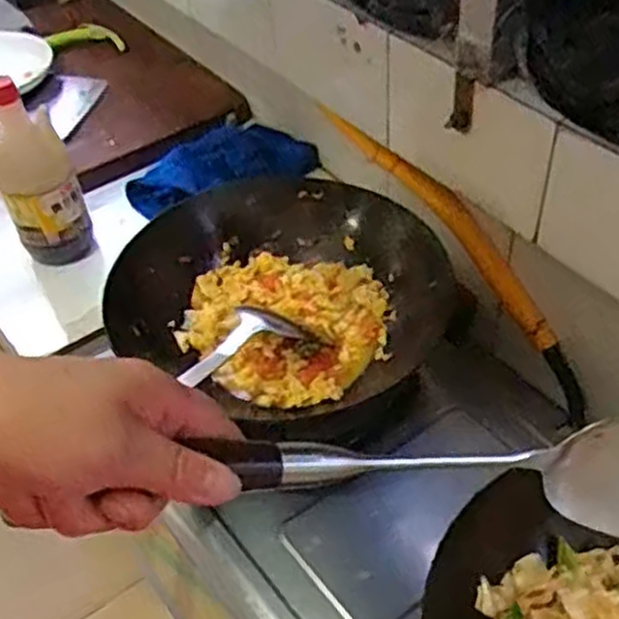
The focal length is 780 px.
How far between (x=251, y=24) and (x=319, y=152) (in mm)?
207

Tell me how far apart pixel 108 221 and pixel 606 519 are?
2.682ft

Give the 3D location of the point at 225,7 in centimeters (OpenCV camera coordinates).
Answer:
(-12.4, -44.3, 121.1)

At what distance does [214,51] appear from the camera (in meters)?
1.180

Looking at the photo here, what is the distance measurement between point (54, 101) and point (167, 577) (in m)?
0.801

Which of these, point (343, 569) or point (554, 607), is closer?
point (554, 607)

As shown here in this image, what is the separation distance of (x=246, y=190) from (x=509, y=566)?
1.496ft

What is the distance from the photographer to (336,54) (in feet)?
3.725

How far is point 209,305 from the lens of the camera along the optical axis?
80.2 cm

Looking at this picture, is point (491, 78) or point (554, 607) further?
point (491, 78)

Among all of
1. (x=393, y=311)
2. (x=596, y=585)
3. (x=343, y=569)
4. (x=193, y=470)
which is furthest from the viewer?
(x=393, y=311)

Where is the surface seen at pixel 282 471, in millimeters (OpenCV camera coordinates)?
(-13, 78, 363)

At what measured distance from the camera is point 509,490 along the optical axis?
549 millimetres

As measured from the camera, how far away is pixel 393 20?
745mm

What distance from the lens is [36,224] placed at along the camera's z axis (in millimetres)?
924

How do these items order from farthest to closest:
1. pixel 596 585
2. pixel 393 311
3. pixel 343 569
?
1. pixel 393 311
2. pixel 343 569
3. pixel 596 585

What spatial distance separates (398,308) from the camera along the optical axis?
0.772m

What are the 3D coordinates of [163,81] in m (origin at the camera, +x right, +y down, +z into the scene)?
(-0.217, -0.334, 1.206)

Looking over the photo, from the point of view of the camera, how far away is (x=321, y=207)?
85.3 centimetres

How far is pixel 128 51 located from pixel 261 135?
30.9 centimetres

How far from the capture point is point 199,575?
66.9 cm

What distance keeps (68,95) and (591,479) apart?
3.368 feet
